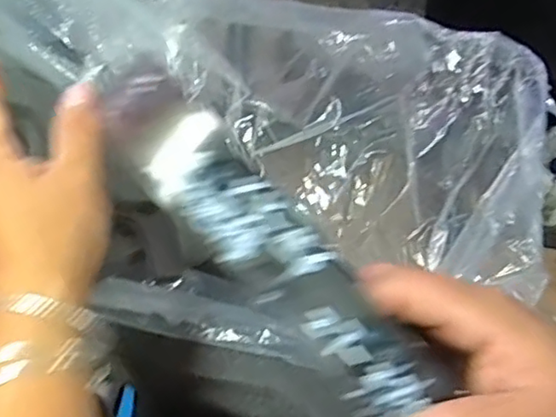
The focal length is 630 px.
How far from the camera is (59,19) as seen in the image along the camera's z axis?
48.7cm

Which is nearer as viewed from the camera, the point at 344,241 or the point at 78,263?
the point at 78,263

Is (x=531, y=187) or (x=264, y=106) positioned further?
(x=264, y=106)

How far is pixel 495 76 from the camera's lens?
1.903ft

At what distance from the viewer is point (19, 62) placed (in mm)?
486

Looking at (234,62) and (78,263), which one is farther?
(234,62)

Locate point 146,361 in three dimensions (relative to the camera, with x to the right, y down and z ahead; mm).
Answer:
(-88, 103, 422)

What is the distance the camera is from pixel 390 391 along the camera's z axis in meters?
0.227

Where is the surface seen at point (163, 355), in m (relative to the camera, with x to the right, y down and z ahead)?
(-0.075, 0.097, 0.414)

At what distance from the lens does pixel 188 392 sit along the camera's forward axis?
16.65 inches

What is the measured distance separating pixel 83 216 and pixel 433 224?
391mm

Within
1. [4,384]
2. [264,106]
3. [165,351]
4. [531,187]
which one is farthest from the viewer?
[264,106]

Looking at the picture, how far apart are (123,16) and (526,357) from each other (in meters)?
0.412

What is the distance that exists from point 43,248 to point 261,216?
0.420ft

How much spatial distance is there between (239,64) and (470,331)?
36.7 centimetres

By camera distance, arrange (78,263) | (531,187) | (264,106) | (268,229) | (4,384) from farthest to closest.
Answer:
(264,106), (531,187), (78,263), (4,384), (268,229)

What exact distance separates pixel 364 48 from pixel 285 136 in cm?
10.4

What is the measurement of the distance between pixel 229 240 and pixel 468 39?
1.493ft

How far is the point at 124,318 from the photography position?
42.2cm

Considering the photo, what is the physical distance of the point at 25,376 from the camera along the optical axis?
27.8cm

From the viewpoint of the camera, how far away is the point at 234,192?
22.8cm

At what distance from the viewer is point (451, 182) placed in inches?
23.66

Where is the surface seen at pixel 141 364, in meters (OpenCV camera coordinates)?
(-0.092, 0.105, 0.424)
